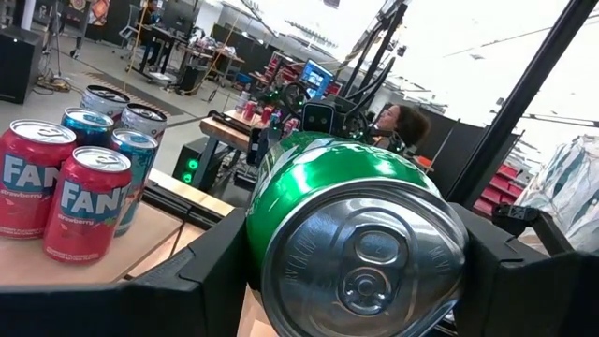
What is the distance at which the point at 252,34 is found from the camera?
498.7cm

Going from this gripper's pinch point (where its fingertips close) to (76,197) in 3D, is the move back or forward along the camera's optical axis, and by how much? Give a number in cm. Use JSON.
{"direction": "forward", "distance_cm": 18.9}

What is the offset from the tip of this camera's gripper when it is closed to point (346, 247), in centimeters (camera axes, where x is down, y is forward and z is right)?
(0.0, -3.4, 0.1)

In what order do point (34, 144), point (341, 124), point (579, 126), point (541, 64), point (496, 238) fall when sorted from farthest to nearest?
1. point (579, 126)
2. point (541, 64)
3. point (341, 124)
4. point (34, 144)
5. point (496, 238)

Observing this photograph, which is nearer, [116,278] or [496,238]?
[496,238]

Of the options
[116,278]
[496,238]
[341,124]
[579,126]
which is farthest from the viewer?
[579,126]

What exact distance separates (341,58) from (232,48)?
181.0cm

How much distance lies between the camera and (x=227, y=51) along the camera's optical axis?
5.039 meters

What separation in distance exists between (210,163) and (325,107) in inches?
69.31

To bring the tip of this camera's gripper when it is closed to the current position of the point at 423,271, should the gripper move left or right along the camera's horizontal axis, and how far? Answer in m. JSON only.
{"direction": "right", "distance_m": 0.022}

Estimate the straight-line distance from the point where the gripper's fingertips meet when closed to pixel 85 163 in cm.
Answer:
29.7

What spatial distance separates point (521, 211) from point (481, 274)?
0.922m

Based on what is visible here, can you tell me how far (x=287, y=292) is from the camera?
0.263 feet

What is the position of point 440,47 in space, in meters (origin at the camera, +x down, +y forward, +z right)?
(-1.861, 4.525, 2.086)

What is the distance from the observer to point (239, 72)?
16.738 feet

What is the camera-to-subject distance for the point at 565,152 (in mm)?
2342

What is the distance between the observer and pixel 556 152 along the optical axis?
8.257ft

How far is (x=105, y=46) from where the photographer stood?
5.258 meters

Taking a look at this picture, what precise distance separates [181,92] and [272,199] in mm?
5416

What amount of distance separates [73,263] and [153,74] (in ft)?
17.342

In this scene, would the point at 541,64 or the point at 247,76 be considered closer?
the point at 541,64

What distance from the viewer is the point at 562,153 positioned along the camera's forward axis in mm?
2385

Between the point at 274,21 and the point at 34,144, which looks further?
the point at 274,21

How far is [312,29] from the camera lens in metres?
4.861

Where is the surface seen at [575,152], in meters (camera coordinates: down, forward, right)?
(-0.139, 2.197, 2.005)

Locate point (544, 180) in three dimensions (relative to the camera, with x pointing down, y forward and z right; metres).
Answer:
(0.073, 2.393, 1.936)

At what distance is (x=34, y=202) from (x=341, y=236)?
0.375 metres
